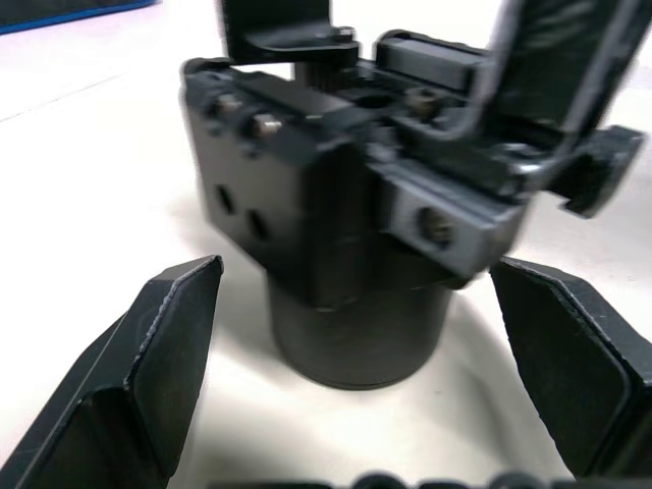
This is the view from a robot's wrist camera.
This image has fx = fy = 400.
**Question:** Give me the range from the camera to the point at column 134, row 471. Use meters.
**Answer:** About 0.062 meters from the camera.

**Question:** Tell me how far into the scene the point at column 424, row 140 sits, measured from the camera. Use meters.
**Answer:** Close to 0.060 meters.

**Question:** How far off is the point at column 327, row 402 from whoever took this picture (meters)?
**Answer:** About 0.092 meters.

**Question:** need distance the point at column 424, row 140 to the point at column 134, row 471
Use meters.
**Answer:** About 0.068 meters.

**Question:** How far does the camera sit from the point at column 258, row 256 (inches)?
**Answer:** 3.0 inches or so.

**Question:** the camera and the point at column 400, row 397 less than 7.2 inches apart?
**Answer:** Yes.

